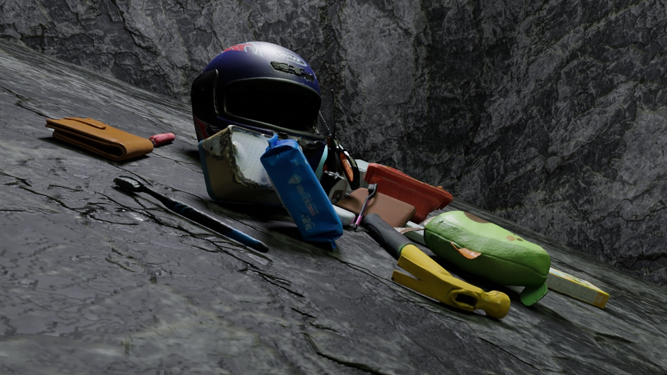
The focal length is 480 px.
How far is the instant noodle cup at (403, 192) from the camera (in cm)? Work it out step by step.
Opposite edges: (367, 168), (450, 202)
Physical size parallel to the image plane ≈ 19.3 cm
Size in the image = √((450 − 367)² + (202 − 168)²) = 90 px
Distance from the camera = focal length × physical size / size in the image = 480 × 19.3 / 90 = 102.9 cm
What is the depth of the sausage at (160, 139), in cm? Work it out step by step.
Opposite edges: (151, 141), (174, 135)
Physical size parallel to the image plane ≈ 4.6 cm
Size in the image = √((174 − 151)² + (141 − 135)²) = 24 px
Distance from the camera = focal length × physical size / size in the image = 480 × 4.6 / 24 = 92.0 cm
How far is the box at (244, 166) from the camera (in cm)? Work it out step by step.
Opposite edges: (198, 143), (282, 205)
Physical size parallel to the image plane ≈ 14.5 cm
Size in the image = √((282 − 198)² + (205 − 143)²) = 104 px
Distance from the camera = focal length × physical size / size in the image = 480 × 14.5 / 104 = 66.9 cm
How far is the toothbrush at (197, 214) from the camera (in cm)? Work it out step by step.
Opposite edges: (115, 178), (269, 248)
Physical size parallel to the image plane ≈ 17.0 cm
Size in the image = √((269 − 115)² + (248 − 178)²) = 169 px
Distance from the camera = focal length × physical size / size in the image = 480 × 17.0 / 169 = 48.3 cm
